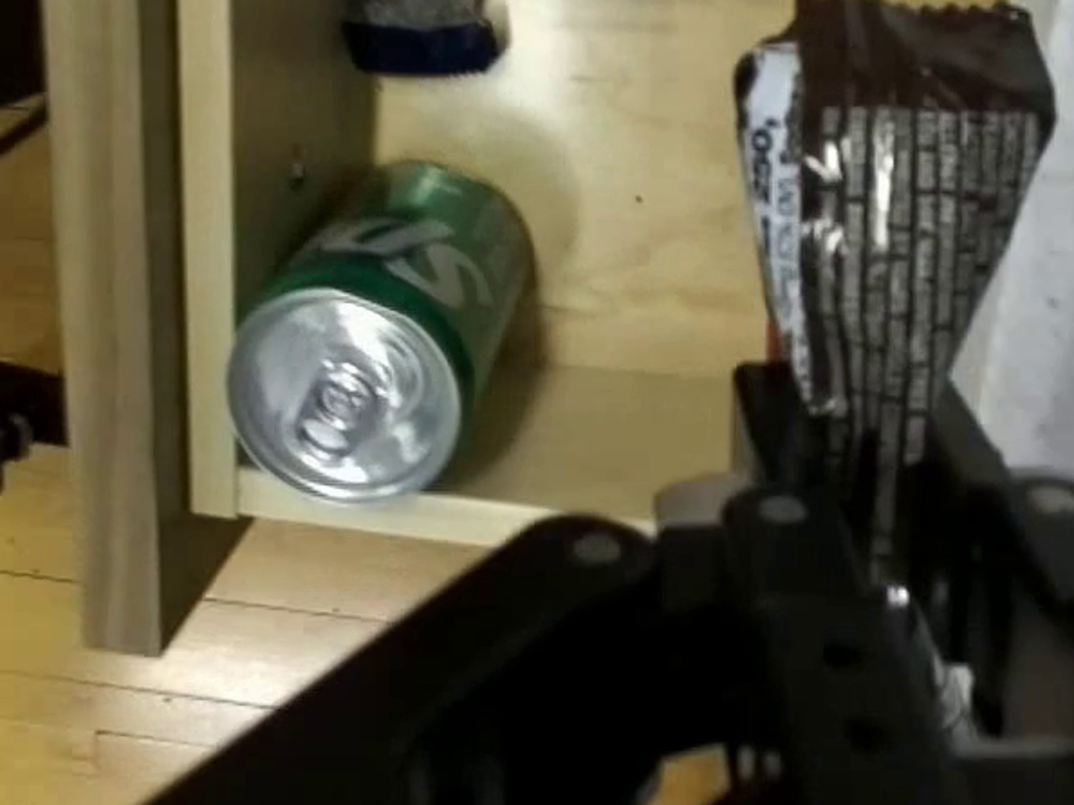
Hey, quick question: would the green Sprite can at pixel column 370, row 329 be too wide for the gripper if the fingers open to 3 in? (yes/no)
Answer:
no
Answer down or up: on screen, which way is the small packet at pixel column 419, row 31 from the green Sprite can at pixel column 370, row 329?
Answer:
up
